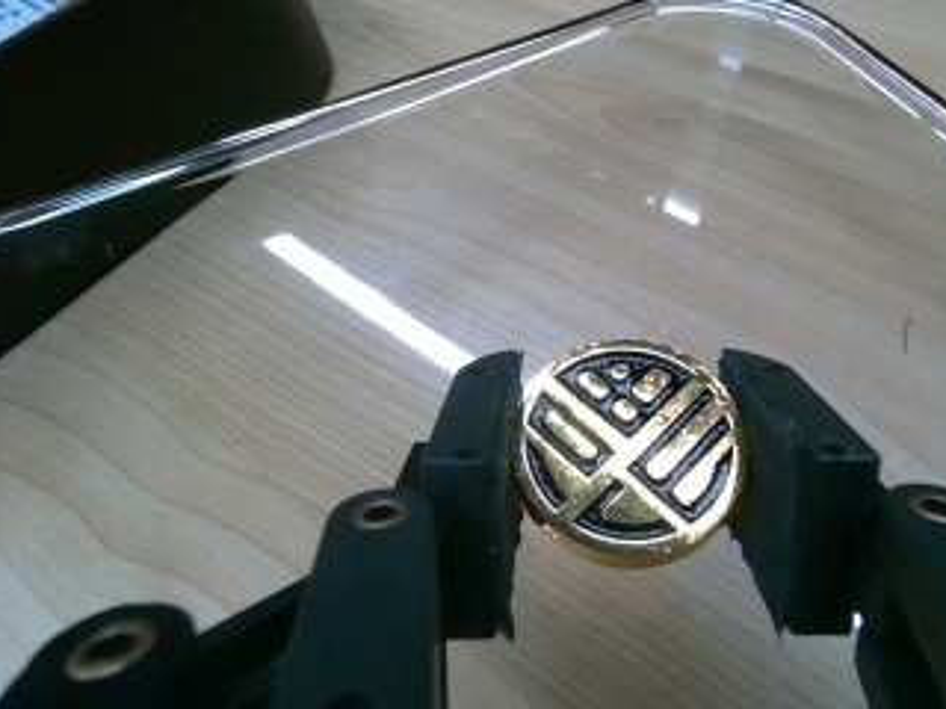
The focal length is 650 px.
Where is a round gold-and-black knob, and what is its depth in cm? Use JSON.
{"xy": [628, 450], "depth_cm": 8.8}
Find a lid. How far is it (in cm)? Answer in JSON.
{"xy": [826, 190], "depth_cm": 18.9}
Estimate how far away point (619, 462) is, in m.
0.087
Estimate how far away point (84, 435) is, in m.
0.166
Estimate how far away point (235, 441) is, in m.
0.161
